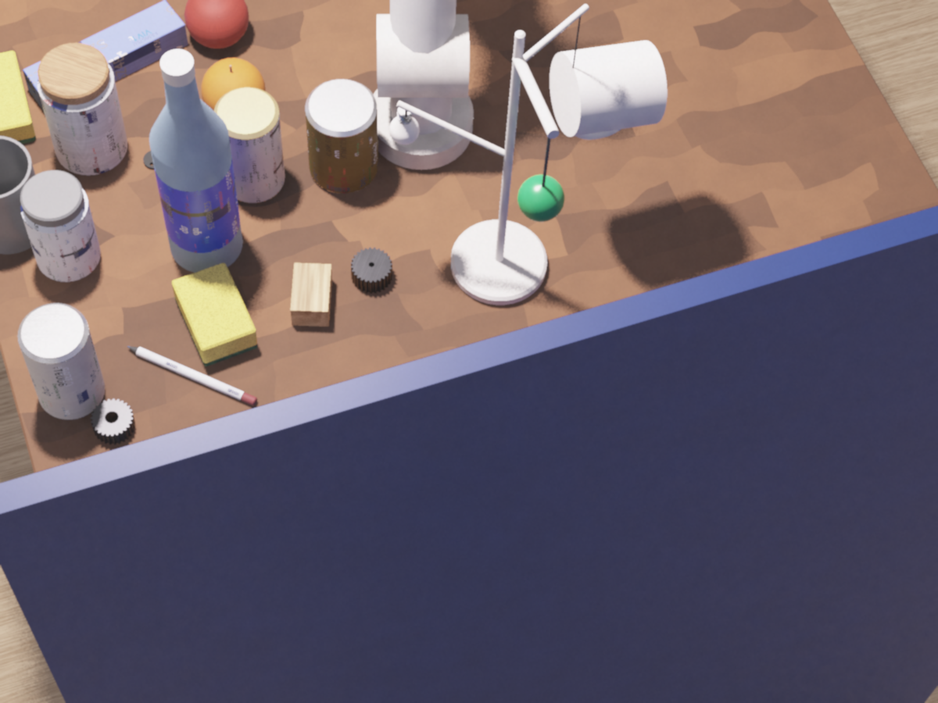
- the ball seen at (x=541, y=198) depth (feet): 5.4
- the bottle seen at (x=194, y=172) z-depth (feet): 5.7
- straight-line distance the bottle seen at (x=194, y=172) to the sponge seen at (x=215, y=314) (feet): 0.5
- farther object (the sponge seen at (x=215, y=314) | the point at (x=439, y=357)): sponge seen at (x=215, y=314)
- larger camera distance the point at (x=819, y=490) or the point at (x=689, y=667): point at (x=689, y=667)
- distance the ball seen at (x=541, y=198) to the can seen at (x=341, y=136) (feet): 1.0
